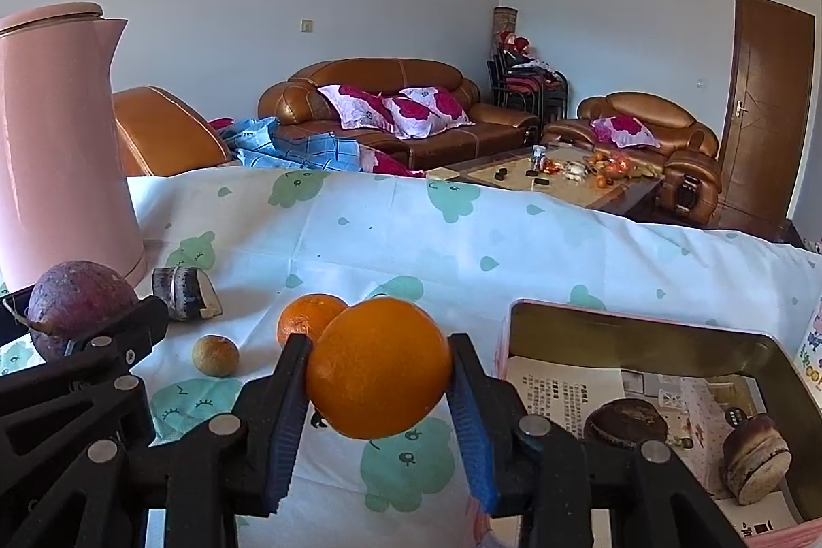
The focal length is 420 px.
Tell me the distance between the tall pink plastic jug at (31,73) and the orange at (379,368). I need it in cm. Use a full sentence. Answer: A straight line from the tall pink plastic jug at (31,73) to the orange at (379,368) would be 28.6 centimeters long.
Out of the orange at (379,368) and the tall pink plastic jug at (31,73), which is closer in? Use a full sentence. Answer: Comparing the orange at (379,368) with the tall pink plastic jug at (31,73), the nearer to the camera is the orange.
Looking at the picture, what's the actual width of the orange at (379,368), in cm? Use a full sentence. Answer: The real-world width of the orange at (379,368) is close to 3.7 centimeters.
